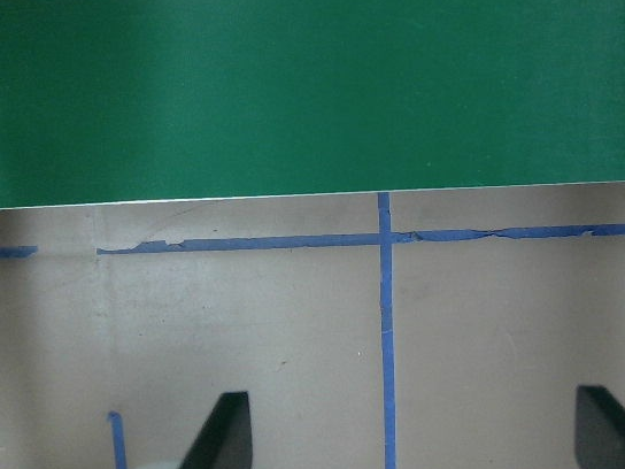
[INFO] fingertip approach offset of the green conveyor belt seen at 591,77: 24 centimeters
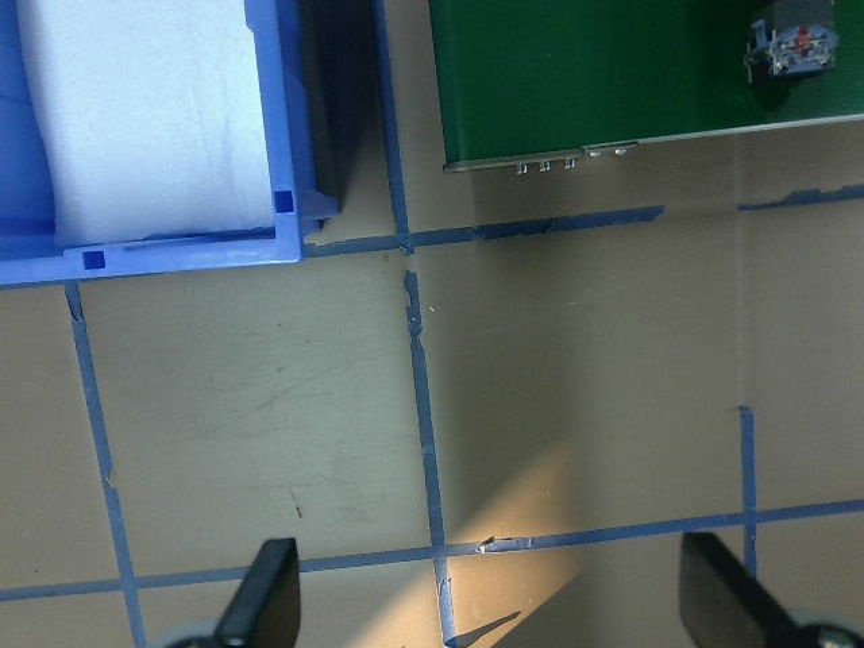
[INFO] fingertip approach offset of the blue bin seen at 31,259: 15 centimeters
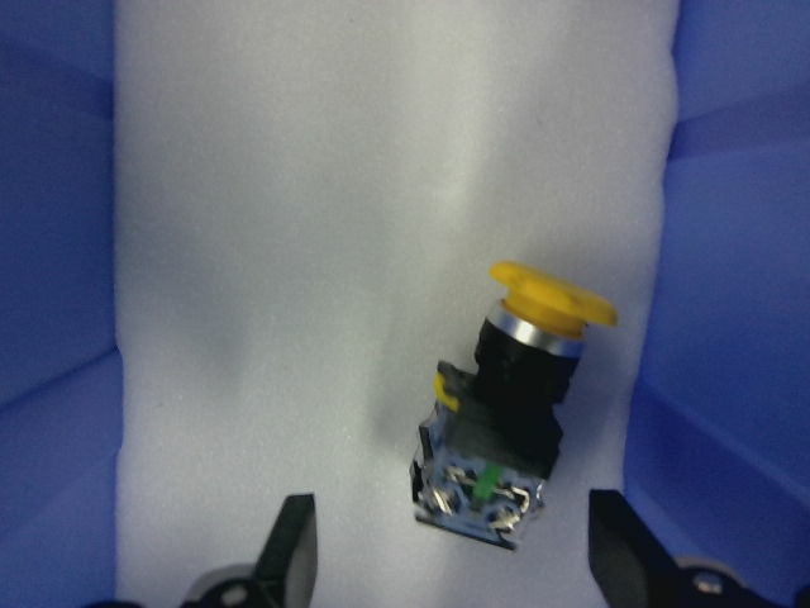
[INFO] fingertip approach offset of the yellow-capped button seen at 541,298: 1 centimeter
